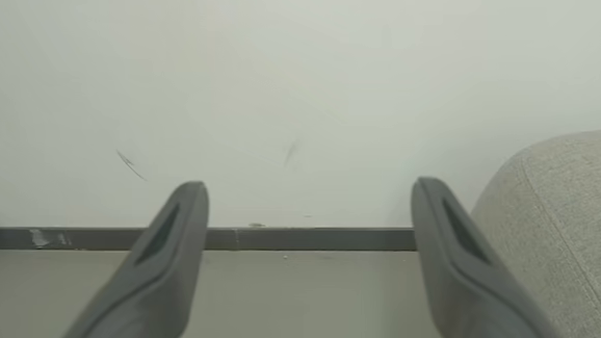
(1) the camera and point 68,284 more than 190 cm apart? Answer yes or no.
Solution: no
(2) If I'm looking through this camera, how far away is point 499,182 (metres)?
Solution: 0.496 m
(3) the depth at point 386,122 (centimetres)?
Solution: 78.5 cm
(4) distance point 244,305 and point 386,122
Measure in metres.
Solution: 0.361 m
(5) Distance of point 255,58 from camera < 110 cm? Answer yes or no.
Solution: yes
